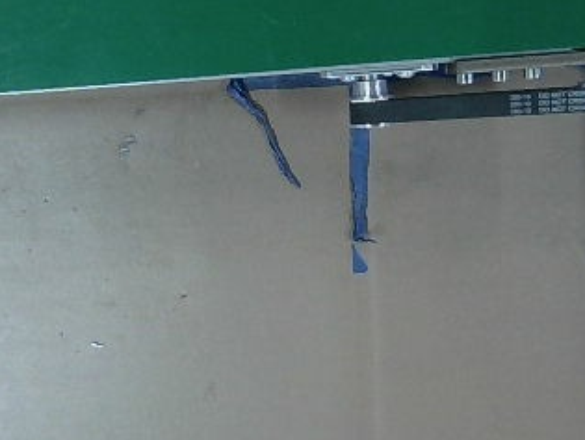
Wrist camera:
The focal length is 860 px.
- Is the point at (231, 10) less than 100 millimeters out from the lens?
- No
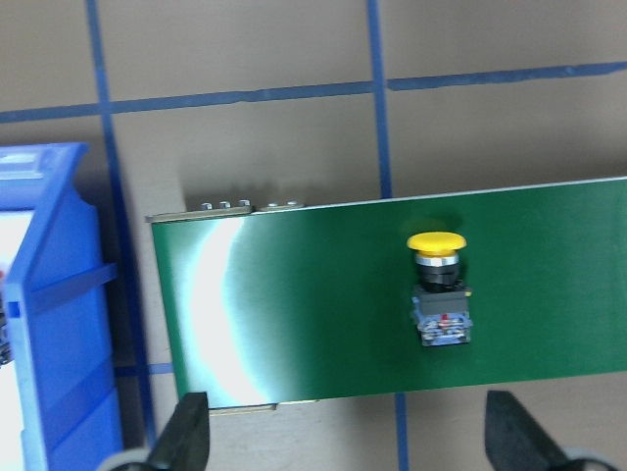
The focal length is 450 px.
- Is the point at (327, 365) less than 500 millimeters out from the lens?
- Yes
